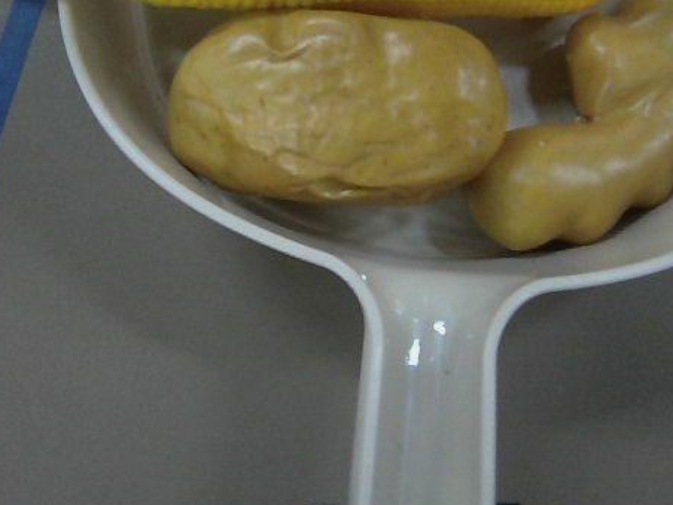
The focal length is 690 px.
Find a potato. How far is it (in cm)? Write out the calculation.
Location: (311, 106)
Edge pixels: (169, 102), (505, 110)
Apparent span = sqrt((505 - 169)^2 + (110 - 102)^2) = 336 px
Physical span ≈ 9.1 cm
Depth = focal length * physical span / apparent span = 690 * 9.1 / 336 = 18.7 cm
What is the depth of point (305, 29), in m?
0.181
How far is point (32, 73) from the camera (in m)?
0.228
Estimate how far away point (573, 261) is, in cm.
19.2
